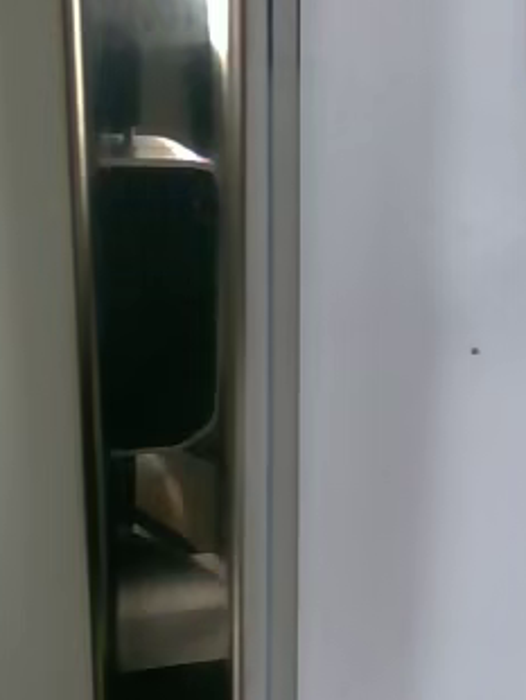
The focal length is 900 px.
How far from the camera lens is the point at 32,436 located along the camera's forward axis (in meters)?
0.098

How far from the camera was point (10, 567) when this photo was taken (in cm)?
10.0

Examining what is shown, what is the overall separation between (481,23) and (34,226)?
0.052 meters

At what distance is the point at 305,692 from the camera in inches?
4.20

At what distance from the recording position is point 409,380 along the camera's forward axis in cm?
10.3

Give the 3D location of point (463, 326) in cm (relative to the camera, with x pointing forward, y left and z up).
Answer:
(10.4, -2.3, 0.2)

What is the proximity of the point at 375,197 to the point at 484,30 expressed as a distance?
0.020 m

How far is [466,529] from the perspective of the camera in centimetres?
10.6

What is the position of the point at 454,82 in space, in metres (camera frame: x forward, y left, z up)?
(0.100, -0.020, 0.028)

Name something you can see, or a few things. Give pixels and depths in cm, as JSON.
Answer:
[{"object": "white liner", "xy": [425, 531], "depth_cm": 10.6}]

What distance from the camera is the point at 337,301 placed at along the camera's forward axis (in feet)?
0.332

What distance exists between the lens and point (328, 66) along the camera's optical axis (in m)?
0.098

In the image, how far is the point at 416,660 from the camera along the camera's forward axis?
0.353 ft

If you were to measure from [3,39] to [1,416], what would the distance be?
3.9 centimetres

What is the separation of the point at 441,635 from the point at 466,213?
1.97 inches
